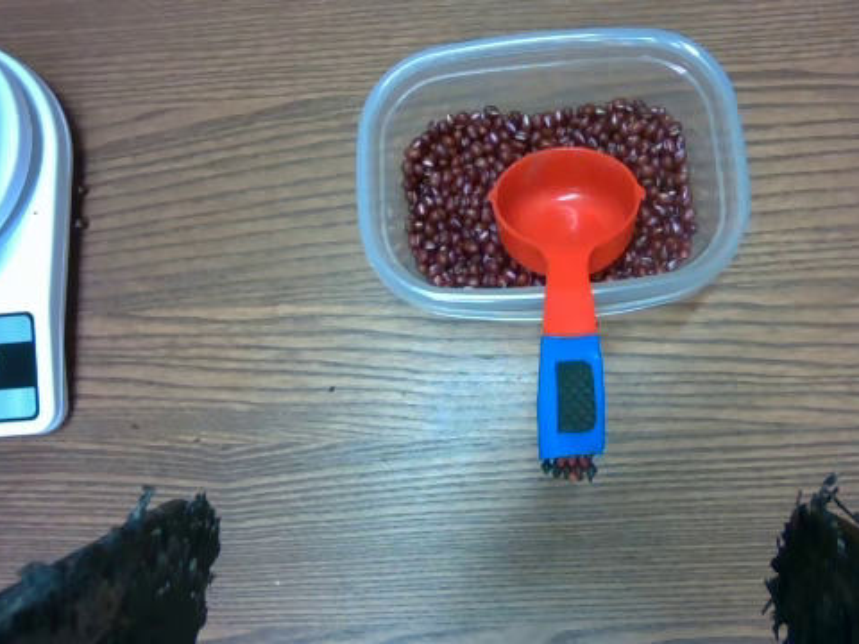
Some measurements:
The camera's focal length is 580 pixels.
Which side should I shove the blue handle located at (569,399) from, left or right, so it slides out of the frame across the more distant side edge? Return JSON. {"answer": "right"}
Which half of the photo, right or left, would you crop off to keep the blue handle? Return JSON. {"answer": "left"}
